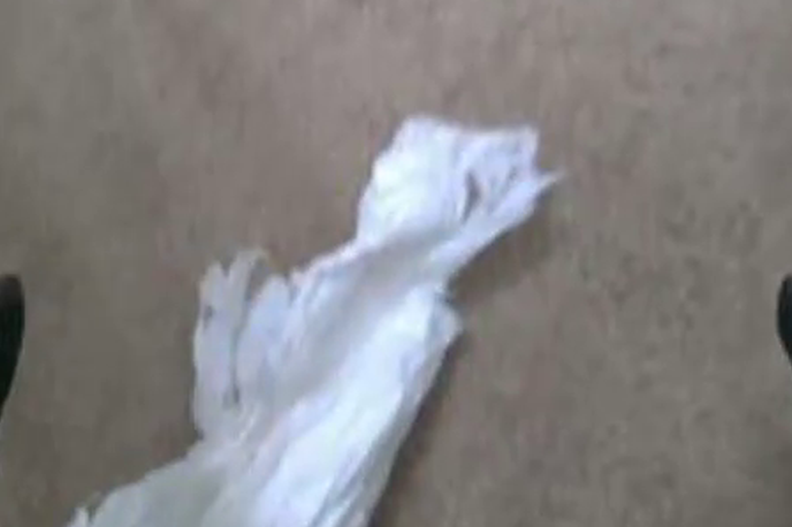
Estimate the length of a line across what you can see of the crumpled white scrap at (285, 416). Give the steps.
Actual size ~ 4.3 cm
Endpoints: (193, 366), (390, 474)
Size in the image = sqrt((390 - 193)**2 + (474 - 366)**2) = 225 px
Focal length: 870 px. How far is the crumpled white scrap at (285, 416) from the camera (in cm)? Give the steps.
Depth = focal length * actual size / size in the image = 870 * 4.3 / 225 = 16.6 cm
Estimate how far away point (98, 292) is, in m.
0.191
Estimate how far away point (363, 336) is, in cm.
17.0
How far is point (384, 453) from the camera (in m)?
0.165
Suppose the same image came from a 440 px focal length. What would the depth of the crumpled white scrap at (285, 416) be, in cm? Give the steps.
Depth = focal length * actual size / size in the image = 440 * 4.3 / 225 = 8.4 cm
